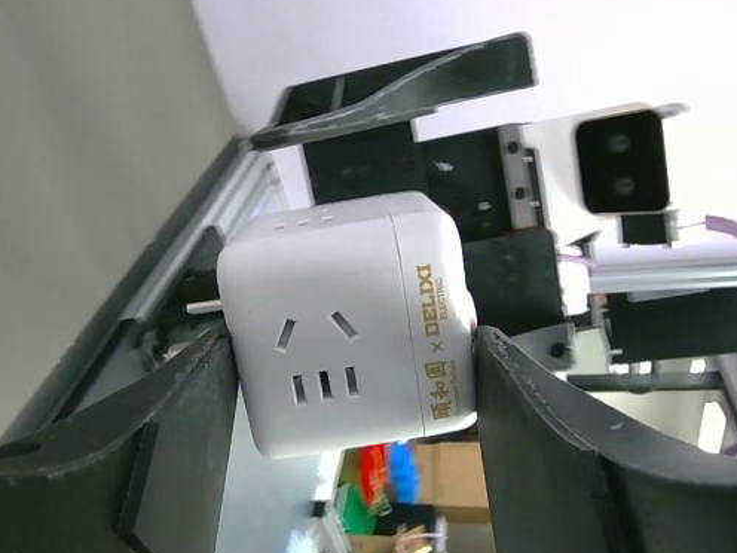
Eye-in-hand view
Q1. the depth at the cube at <343, 330>?
[A] 13.5 cm
[B] 134.9 cm
[C] 29.1 cm
[D] 62.7 cm
A1. A

Q2. Need to know the nearer one: pixel <152, 0> or pixel <358, 324>.
[A] pixel <152, 0>
[B] pixel <358, 324>
A2. B

Q3. Please tell me the depth of pixel <321, 248> as seen from the camera.
[A] 23.8 cm
[B] 7.4 cm
[C] 4.1 cm
[D] 13.2 cm
A3. D

Q4. How far is pixel <98, 98> from me, looking through this camera?
[A] 50.7 cm
[B] 94.3 cm
A4. A

Q5. Length of the straight line joining the cube at <343, 330> and pixel <696, 219>?
[A] 5.0 cm
[B] 9.5 cm
[C] 18.1 cm
A5. C

